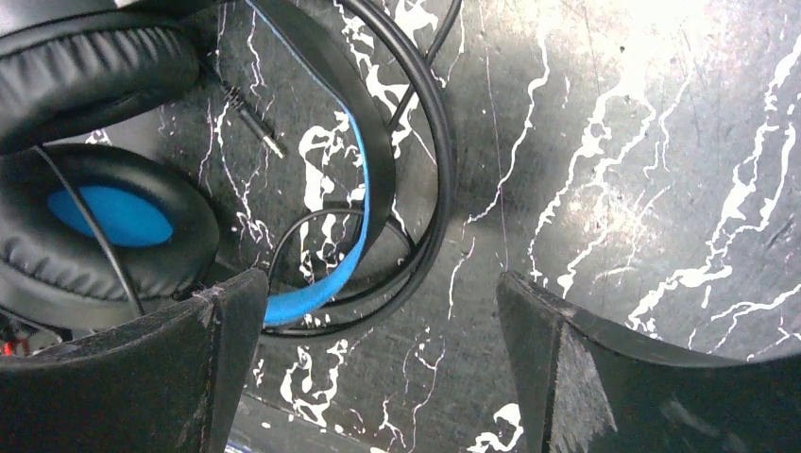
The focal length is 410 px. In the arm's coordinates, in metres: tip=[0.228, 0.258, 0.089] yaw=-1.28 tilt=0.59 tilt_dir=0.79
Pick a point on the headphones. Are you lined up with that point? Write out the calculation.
Headphones: at (101, 61)
Where the gripper would land: (427, 215)
Offset right in the picture ~ -0.105 m
Offset up in the picture ~ 0.074 m
Picture right, in the arm's axes = (cos(yaw), sin(yaw)) = (cos(-1.28), sin(-1.28)) = (0.287, -0.958)
Picture up, in the arm's axes = (-sin(yaw), cos(yaw)) = (0.958, 0.287)
Move = offset right * picture right + offset up * picture up = -0.105 * (0.287, -0.958) + 0.074 * (0.958, 0.287) = (0.041, 0.122) m
Goal = tip + move = (0.228, 0.258) + (0.041, 0.122) = (0.269, 0.380) m
Distance to move = sqrt(0.041**2 + 0.122**2) = 0.129 m
Lined up (within 0.02 m)? 0.129 >= 0.02, so no
